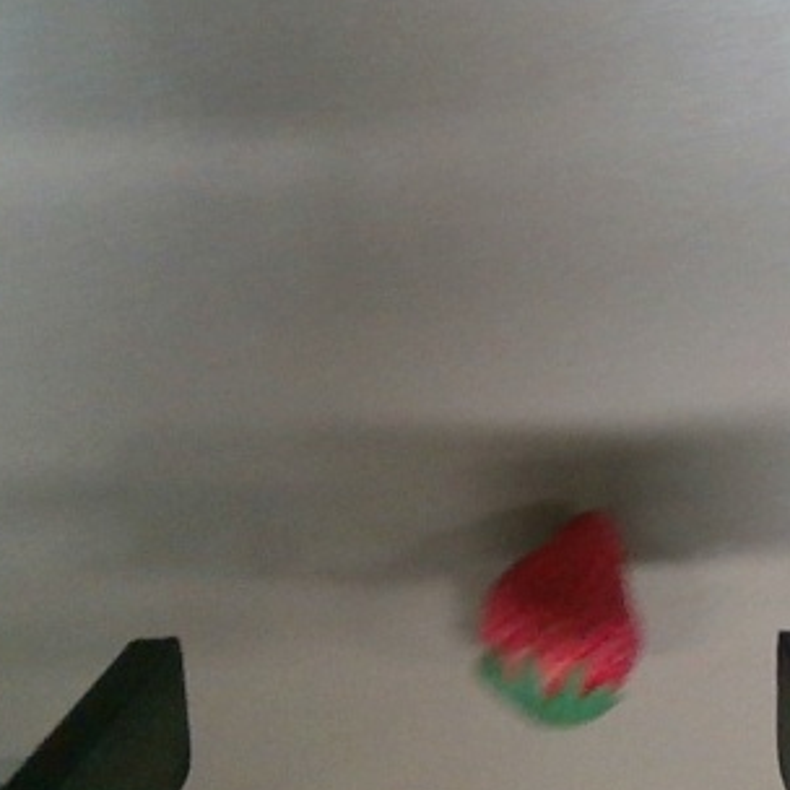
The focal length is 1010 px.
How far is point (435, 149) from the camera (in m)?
0.177
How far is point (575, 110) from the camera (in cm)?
17.5
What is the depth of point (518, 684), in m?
0.183
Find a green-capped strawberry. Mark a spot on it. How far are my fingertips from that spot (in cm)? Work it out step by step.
Where the fingertips would meet: pixel (483, 653), depth ≈ 16.4 cm
Green-capped strawberry: pixel (565, 619), depth ≈ 18.3 cm
Ahead = object depth - fingertip depth = 18.3 - 16.4 = 1.9 cm
Right of the fingertips ≈ 1.4 cm
Down from the fingertips ≈ 0.1 cm
Total distance = sqrt(ahead^2 + right^2 + down^2) = sqrt(1.9^2 + 1.4^2 + 0.1^2) = 2.4 cm
